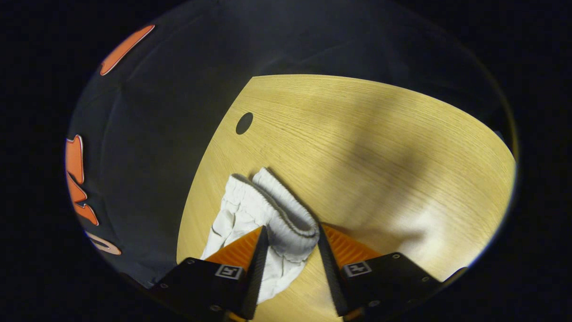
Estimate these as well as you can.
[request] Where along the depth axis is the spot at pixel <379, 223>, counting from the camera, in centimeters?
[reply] 11.2
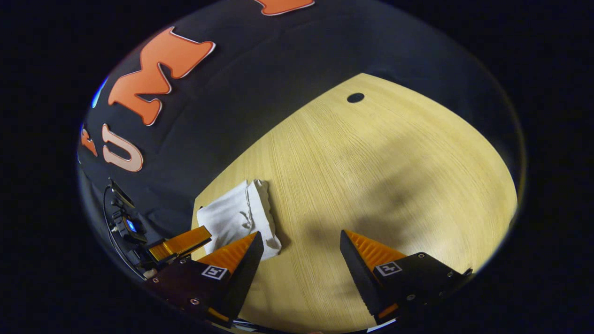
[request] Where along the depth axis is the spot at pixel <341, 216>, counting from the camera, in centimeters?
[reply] 23.4
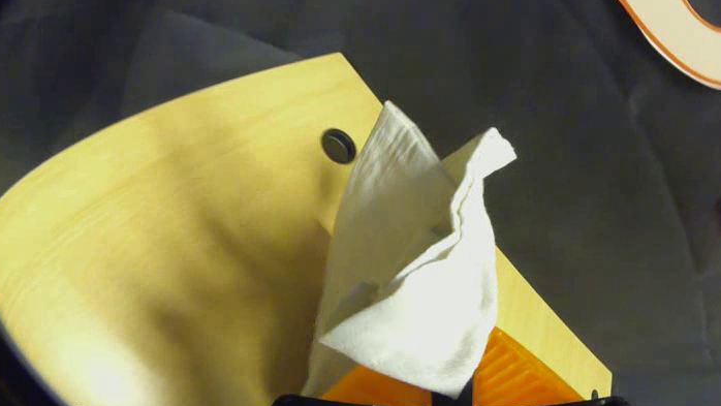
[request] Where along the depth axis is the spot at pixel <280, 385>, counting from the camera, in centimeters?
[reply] 26.9
